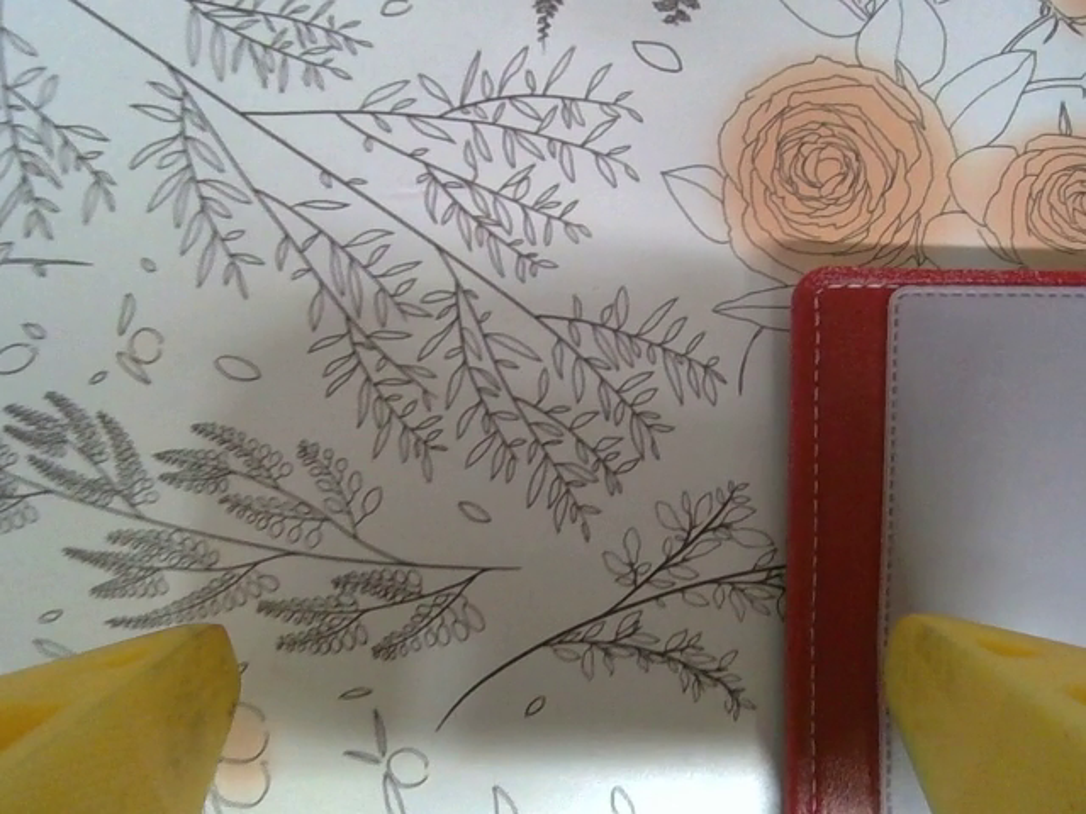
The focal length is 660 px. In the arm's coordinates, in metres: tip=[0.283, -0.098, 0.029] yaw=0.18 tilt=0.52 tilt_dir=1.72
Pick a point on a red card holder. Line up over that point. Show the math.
Red card holder: at (839, 304)
Going straight down, the gripper lands at: (559, 620)
Gap right in the image ≈ 0.045 m
Gap up in the image ≈ 0.050 m
Image right, in the arm's axes = (cos(yaw), sin(yaw)) = (cos(0.18), sin(0.18)) = (0.984, 0.179)
Image up, in the arm's axes = (-sin(yaw), cos(yaw)) = (-0.179, 0.984)
Move = gap right × image right + gap up × image up = 0.045 × (0.984, 0.179) + 0.050 × (-0.179, 0.984) = (0.035, 0.057) m
New position = tip + move = (0.283, -0.098) + (0.035, 0.057) = (0.318, -0.041) m
Length of the move = √(0.035² + 0.057²) = 0.067 m
Lined up already (within 0.02 m)? 0.067 ≥ 0.02, so no
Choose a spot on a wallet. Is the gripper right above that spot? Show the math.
Wallet: at (937, 467)
Going straight down, the gripper lands at: (559, 620)
Gap right in the image ≈ 0.060 m
Gap up in the image ≈ 0.025 m
Image right, in the arm's axes = (cos(yaw), sin(yaw)) = (cos(0.18), sin(0.18)) = (0.984, 0.179)
Image up, in the arm's axes = (-sin(yaw), cos(yaw)) = (-0.179, 0.984)
Move = gap right × image right + gap up × image up = 0.060 × (0.984, 0.179) + 0.025 × (-0.179, 0.984) = (0.055, 0.035) m
New position = tip + move = (0.283, -0.098) + (0.055, 0.035) = (0.338, -0.063) m
Length of the move = √(0.055² + 0.035²) = 0.065 m
Lined up (within 0.02 m)? 0.065 ≥ 0.02, so no
